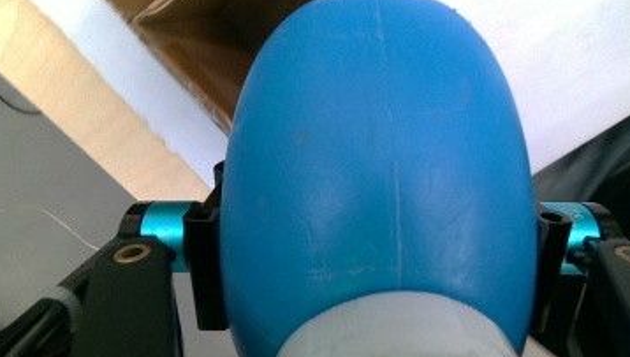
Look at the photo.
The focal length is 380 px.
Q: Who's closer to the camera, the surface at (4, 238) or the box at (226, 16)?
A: box at (226, 16)
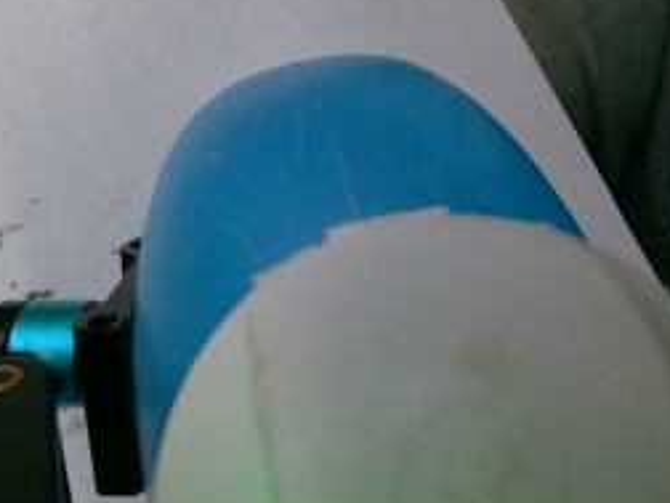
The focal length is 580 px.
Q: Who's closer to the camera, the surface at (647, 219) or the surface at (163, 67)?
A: surface at (163, 67)
